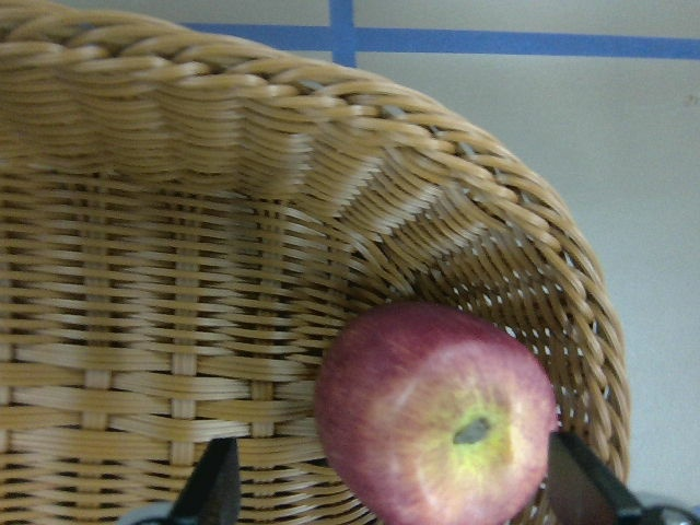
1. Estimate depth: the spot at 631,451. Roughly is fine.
Approx. 26 centimeters.
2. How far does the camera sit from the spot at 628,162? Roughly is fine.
Approx. 24 centimeters.
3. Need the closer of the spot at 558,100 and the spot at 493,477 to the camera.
The spot at 493,477.
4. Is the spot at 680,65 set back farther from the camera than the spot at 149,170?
Yes.
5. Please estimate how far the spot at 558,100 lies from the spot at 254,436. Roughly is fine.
Approx. 20 centimeters.
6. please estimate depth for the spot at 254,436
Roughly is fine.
Approx. 20 centimeters.
